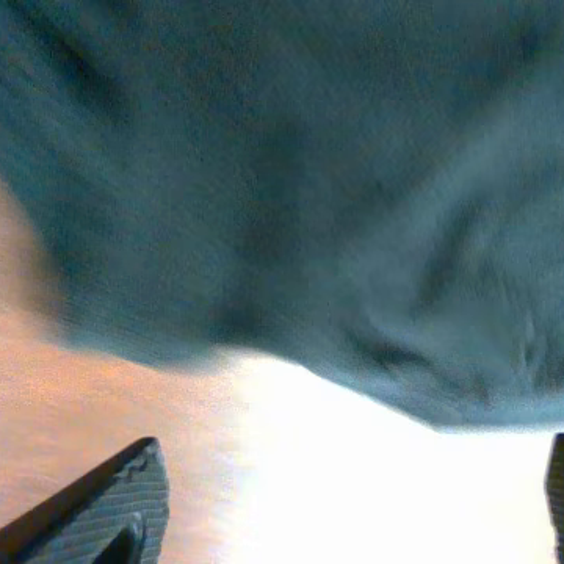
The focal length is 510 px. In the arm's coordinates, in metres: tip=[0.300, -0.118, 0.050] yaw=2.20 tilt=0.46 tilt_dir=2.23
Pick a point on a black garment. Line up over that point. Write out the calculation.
Black garment: at (447, 196)
Where the gripper would land: (258, 315)
Offset right in the picture ≈ 0.064 m
Offset up in the picture ≈ 0.028 m
Picture right, in the arm's axes = (cos(yaw), sin(yaw)) = (cos(2.20), sin(2.20)) = (-0.589, 0.808)
Picture up, in the arm's axes = (-sin(yaw), cos(yaw)) = (-0.808, -0.589)
Move = offset right × picture right + offset up × picture up = 0.064 × (-0.589, 0.808) + 0.028 × (-0.808, -0.589) = (-0.060, 0.035) m
Target = tip + move = (0.300, -0.118) + (-0.060, 0.035) = (0.240, -0.083) m
Length of the move = √((-0.060)² + 0.035²) = 0.069 m
Lined up already (within 0.02 m)? 0.069 ≥ 0.02, so no
